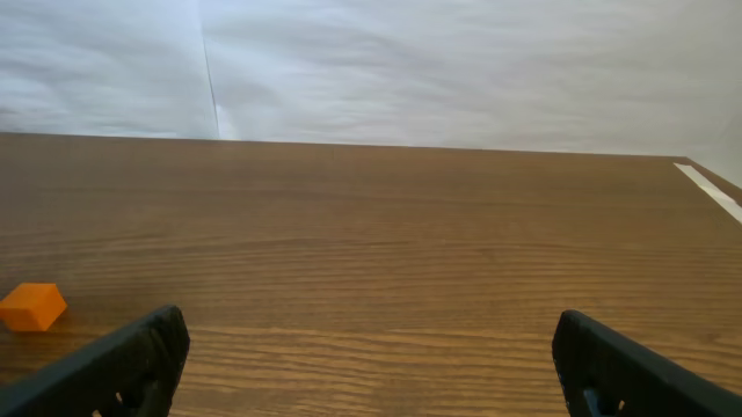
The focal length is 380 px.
The side of the gripper that the orange cube is on is the left.
The fingertips would draw level with the orange cube after a forward move of 141 mm.
